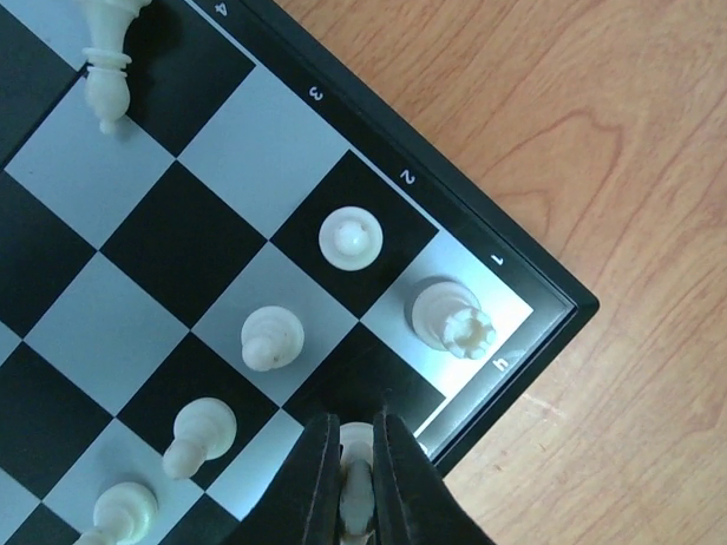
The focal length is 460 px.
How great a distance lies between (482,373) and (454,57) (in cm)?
9.0

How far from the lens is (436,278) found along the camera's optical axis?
0.399ft

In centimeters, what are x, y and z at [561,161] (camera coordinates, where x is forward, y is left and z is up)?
(13.7, -5.8, 3.3)

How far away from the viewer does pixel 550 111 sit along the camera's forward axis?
0.136m

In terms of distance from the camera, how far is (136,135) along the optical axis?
0.383 ft

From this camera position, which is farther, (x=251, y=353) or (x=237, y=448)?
(x=237, y=448)

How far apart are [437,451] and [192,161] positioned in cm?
10.0

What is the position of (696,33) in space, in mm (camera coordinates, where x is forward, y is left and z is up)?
(135, -97, 69)

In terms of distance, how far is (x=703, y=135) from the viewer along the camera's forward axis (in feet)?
0.451

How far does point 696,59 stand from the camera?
13.6 centimetres

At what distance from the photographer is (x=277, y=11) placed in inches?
4.59

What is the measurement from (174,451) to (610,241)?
0.132 m

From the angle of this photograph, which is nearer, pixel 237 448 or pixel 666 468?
pixel 237 448

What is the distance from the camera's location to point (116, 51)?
10.8cm

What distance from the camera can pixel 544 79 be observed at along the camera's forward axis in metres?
0.135

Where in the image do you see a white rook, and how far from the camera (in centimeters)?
(453,319), 9.6 centimeters

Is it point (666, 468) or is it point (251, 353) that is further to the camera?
point (666, 468)

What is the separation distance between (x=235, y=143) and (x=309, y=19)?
0.045 m
